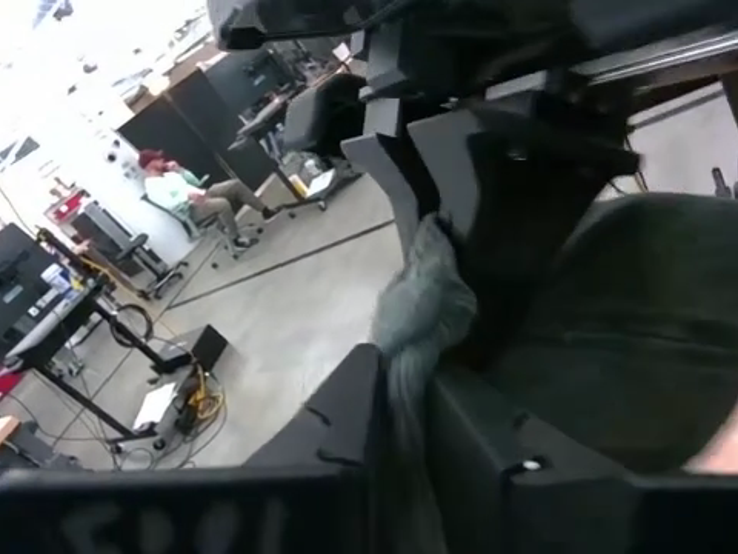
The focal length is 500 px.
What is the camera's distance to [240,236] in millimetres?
5002

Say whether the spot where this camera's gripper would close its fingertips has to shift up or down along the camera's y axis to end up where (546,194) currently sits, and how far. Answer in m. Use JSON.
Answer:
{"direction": "up", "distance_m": 0.042}

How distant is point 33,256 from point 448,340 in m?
3.23

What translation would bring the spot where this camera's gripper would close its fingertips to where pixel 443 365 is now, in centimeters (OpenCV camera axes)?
(0.7, -0.3, -1.4)

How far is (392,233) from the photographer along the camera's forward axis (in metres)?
3.33

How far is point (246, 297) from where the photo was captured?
406.2cm

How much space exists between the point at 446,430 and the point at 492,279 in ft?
0.19

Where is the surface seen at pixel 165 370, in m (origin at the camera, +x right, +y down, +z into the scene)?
(-1.414, 0.647, 3.409)

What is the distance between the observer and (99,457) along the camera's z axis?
313.9 cm

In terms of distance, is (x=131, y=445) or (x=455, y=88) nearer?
(x=455, y=88)

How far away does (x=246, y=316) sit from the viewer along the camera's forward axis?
376.6 cm

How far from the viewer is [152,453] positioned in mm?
2972

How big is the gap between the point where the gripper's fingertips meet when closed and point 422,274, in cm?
2.2

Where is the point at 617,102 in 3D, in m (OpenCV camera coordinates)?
(0.058, -0.041, 0.117)

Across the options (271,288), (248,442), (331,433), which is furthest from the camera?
(271,288)

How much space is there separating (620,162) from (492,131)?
0.125ft

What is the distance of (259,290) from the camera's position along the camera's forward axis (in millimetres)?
4014

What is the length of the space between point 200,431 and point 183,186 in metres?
2.76

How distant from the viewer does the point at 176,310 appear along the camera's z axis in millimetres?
4930

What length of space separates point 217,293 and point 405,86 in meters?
4.64

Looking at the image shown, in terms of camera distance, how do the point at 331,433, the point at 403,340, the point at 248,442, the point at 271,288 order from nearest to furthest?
1. the point at 331,433
2. the point at 403,340
3. the point at 248,442
4. the point at 271,288

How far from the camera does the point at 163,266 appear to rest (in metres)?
5.36

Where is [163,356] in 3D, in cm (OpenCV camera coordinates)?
(-141.4, 54.6, 338.5)

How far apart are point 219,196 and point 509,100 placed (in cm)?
503.1

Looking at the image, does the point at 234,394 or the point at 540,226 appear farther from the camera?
the point at 234,394

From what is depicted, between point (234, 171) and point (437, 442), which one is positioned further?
point (234, 171)

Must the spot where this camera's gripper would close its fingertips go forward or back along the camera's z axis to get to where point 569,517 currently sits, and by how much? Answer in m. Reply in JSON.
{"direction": "back", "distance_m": 0.063}
